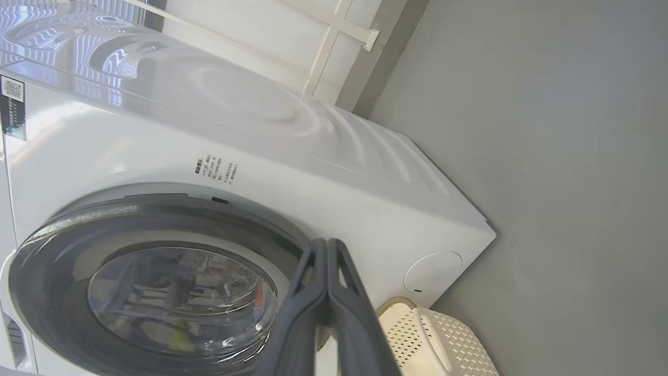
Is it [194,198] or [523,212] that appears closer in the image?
[194,198]

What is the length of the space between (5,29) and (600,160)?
74.4cm

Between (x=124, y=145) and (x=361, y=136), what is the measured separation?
1.281 feet

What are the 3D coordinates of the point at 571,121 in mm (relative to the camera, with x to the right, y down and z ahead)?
(334, -93, 439)

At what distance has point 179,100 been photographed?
374 mm

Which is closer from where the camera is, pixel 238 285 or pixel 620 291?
pixel 620 291

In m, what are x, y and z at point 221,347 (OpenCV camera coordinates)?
(-0.214, 0.305, 0.559)

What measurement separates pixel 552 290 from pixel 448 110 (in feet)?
1.46

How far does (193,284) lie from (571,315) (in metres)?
0.52

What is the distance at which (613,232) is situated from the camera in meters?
0.35

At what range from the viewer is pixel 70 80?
304 mm

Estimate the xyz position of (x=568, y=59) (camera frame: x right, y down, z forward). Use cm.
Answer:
(35.3, -19.4, 47.0)

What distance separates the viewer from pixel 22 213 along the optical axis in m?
0.34

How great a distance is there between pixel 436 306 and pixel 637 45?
47.9cm

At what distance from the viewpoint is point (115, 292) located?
43.8 centimetres

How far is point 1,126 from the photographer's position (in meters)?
0.29

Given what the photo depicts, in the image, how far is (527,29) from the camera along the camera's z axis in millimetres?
565

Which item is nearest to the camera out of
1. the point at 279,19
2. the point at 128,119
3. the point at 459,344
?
the point at 128,119

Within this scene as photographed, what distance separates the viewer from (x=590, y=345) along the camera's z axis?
13.33 inches

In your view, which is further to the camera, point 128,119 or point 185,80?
point 185,80

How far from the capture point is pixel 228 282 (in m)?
0.49

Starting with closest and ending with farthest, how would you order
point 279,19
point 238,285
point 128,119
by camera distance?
1. point 128,119
2. point 238,285
3. point 279,19

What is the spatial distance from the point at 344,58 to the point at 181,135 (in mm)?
882
